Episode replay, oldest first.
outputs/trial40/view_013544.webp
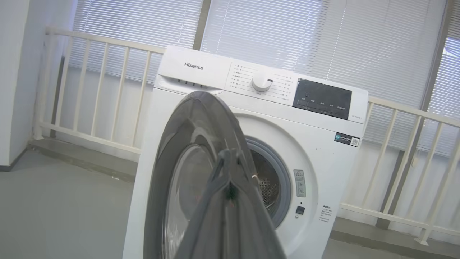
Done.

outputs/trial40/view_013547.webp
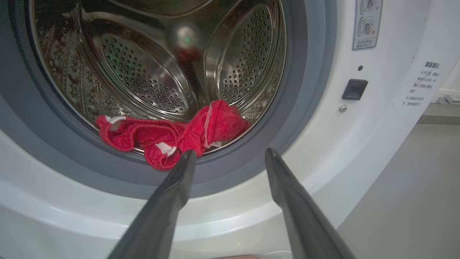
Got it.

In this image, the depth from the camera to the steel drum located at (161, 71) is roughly 0.44 meters.
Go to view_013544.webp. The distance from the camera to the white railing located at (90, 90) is 1.17 meters.
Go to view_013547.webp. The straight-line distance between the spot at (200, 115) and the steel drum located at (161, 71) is 0.25 meters.
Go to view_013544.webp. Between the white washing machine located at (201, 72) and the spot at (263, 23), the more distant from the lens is the spot at (263, 23).
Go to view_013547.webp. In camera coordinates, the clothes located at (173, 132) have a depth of 0.27 meters.
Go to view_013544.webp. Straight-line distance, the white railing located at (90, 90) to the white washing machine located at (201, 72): 1.12 meters.
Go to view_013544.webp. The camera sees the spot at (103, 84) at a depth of 1.15 meters.
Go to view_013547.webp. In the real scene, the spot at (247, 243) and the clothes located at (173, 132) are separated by 0.22 meters, point to point.
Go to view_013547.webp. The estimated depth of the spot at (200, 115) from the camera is 0.26 meters.
